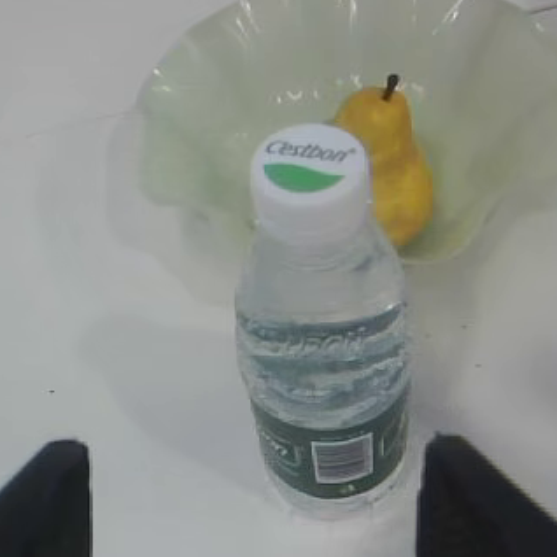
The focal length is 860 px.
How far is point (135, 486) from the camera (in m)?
0.372
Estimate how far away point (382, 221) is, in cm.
39.5
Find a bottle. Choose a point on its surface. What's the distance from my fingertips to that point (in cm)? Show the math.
Where the fingertips would meet: pixel (253, 499), depth ≈ 12.0 cm
Bottle: pixel (319, 293), depth ≈ 24.6 cm
Ahead = object depth - fingertip depth = 24.6 - 12.0 = 12.6 cm
Right of the fingertips ≈ 2.1 cm
Down from the fingertips ≈ -2.6 cm
Distance = √(ahead² + right² + down²) = √(12.6² + 2.1² + (-2.6)²) = 13.0 cm
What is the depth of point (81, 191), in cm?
49.1
